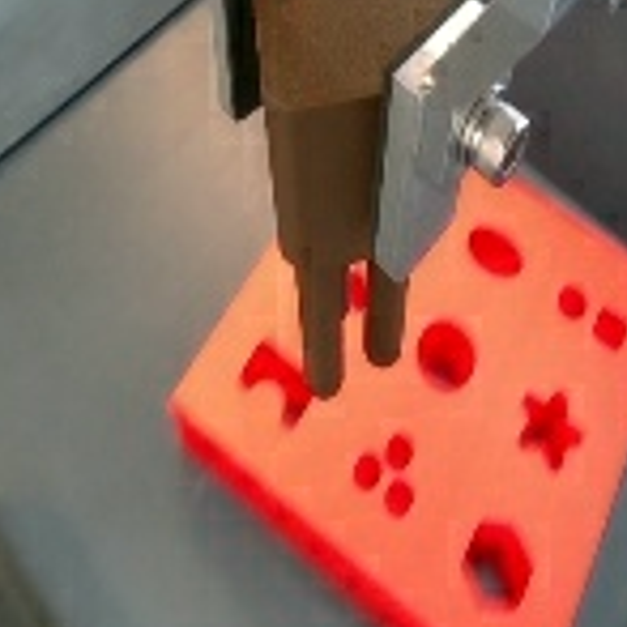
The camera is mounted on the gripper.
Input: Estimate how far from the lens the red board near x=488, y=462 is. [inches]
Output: 14.9 inches.
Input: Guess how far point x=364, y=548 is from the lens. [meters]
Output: 0.358 meters.
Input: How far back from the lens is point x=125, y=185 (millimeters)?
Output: 511 millimeters.
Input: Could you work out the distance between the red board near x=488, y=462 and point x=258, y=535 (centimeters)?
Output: 14.1 centimeters.
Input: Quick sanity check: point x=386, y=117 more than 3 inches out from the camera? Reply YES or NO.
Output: YES.
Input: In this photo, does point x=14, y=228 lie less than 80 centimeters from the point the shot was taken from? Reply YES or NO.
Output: YES.
